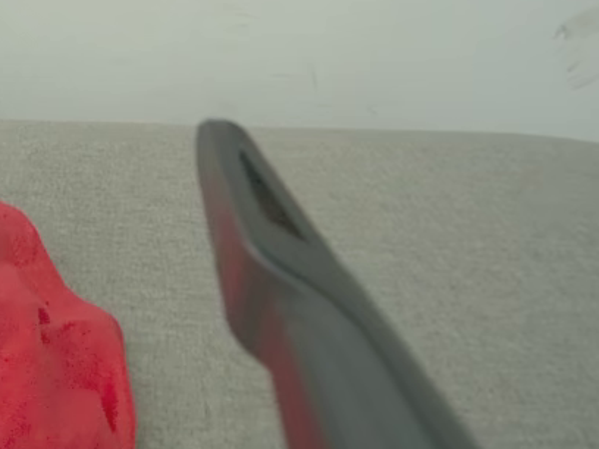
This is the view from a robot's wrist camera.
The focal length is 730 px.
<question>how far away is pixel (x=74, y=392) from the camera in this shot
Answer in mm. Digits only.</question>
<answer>223</answer>
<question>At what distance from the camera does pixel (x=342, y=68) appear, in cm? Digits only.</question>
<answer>62.9</answer>
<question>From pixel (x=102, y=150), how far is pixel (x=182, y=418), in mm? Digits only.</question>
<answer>197</answer>
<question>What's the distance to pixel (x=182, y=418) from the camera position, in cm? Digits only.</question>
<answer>26.1</answer>
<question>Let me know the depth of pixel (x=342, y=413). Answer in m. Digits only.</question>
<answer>0.074</answer>
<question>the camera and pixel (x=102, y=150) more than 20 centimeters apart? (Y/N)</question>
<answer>Y.</answer>
